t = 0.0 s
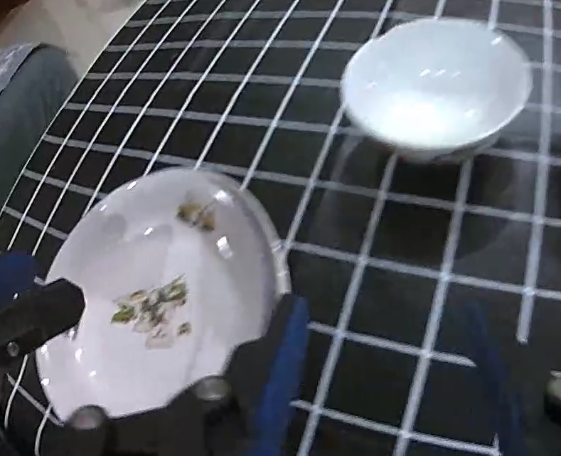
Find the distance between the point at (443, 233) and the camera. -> 26 cm.
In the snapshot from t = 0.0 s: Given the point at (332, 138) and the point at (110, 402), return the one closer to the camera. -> The point at (110, 402).
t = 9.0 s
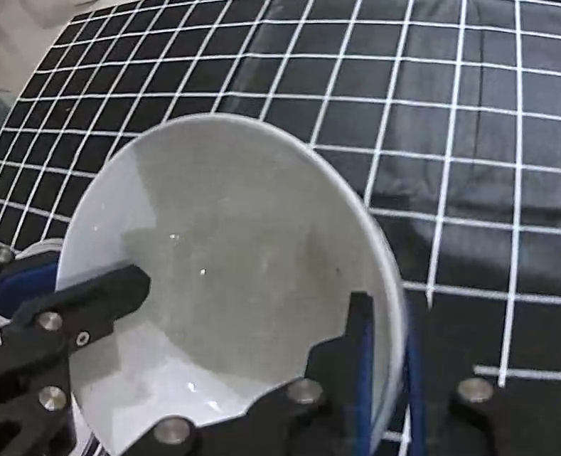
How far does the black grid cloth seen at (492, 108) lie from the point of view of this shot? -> 29 cm.
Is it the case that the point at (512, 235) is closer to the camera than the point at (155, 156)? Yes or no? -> No.
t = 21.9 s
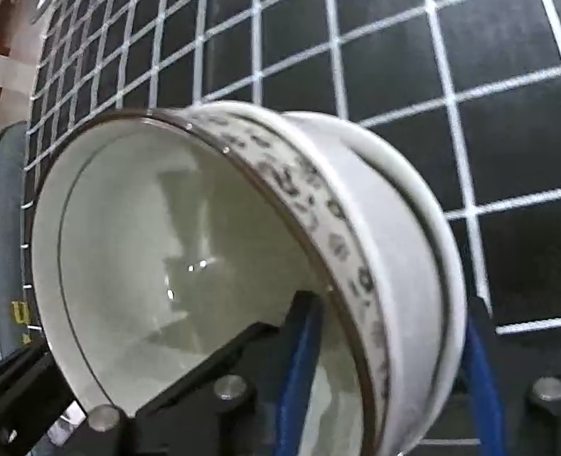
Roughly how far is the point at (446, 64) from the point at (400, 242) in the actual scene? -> 11 cm.
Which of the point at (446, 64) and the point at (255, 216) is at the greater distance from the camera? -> The point at (446, 64).
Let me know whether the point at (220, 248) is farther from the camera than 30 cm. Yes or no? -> No.
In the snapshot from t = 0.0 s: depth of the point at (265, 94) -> 36 cm.
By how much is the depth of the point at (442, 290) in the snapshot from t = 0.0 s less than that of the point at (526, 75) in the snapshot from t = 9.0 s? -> 5 cm.
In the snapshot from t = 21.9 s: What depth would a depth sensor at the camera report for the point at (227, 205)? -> 14 cm.
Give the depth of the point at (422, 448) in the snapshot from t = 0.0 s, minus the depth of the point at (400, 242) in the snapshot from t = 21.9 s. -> 11 cm.
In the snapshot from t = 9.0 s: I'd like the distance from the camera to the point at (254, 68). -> 39 cm.
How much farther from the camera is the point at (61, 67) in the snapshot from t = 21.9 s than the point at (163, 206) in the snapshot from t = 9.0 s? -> 31 cm.
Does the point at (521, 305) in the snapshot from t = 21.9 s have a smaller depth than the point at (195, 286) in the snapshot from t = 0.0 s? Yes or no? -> Yes.
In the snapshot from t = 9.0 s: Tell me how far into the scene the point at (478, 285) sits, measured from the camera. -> 25 cm.
